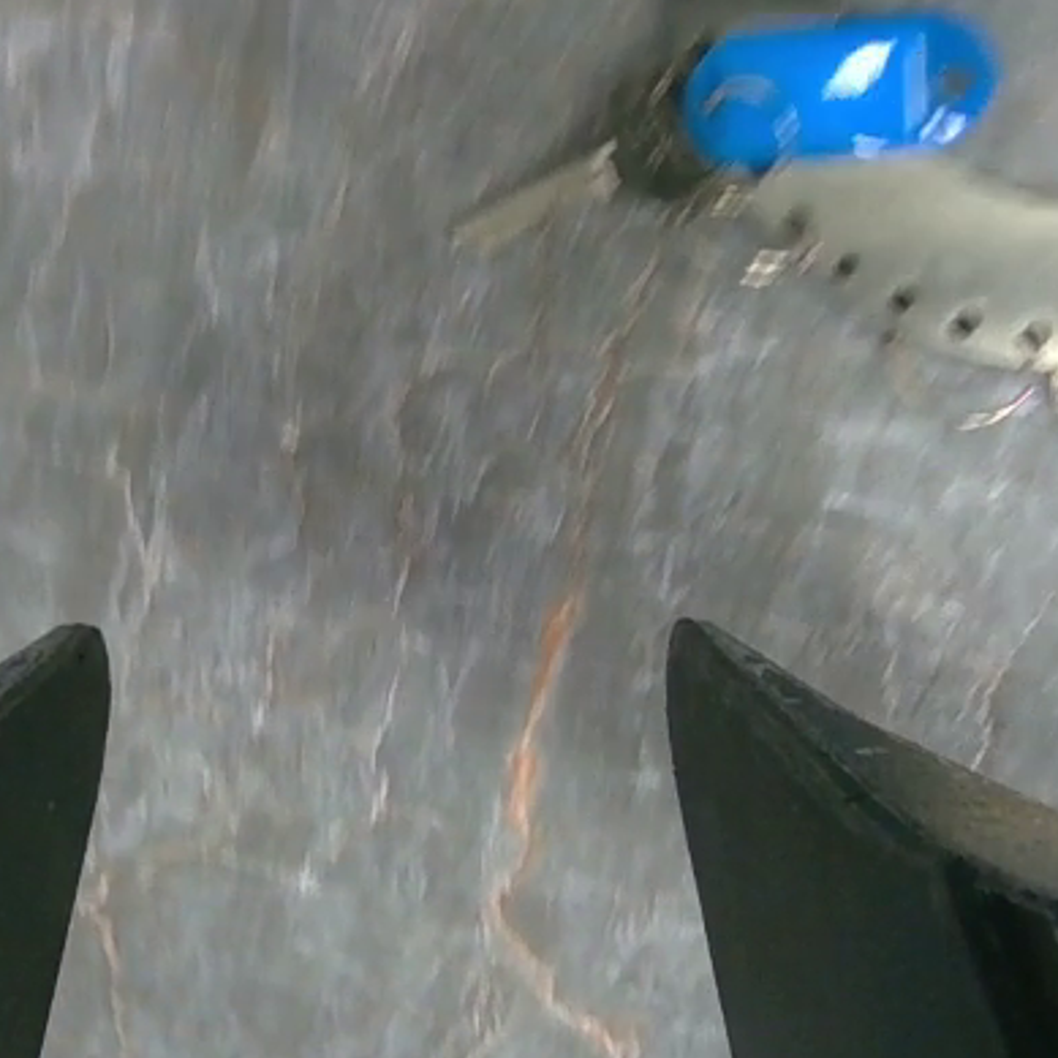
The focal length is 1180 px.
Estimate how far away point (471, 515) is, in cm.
23.3
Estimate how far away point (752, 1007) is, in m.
0.114
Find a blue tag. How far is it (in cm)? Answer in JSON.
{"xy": [855, 85], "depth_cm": 19.1}
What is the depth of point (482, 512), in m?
0.232
